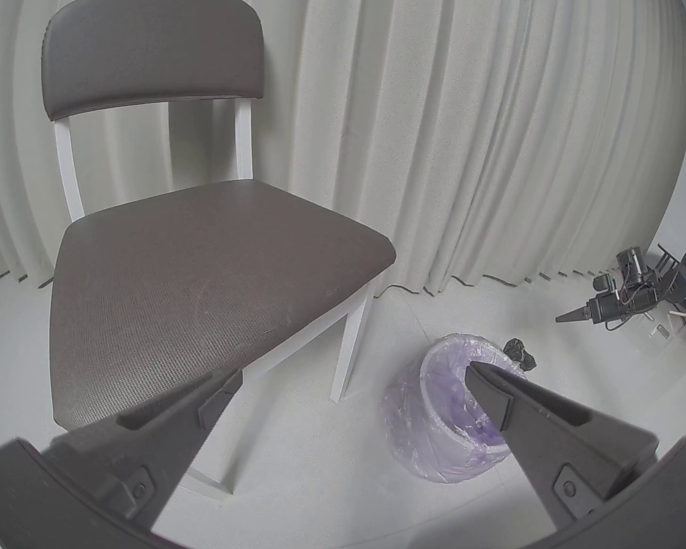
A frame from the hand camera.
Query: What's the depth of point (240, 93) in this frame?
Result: About 36.6 cm
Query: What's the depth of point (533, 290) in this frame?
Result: About 104.5 cm
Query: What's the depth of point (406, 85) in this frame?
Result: About 49.3 cm
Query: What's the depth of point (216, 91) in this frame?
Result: About 33.4 cm
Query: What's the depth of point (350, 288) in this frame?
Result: About 24.2 cm
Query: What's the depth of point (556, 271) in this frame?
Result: About 107.6 cm
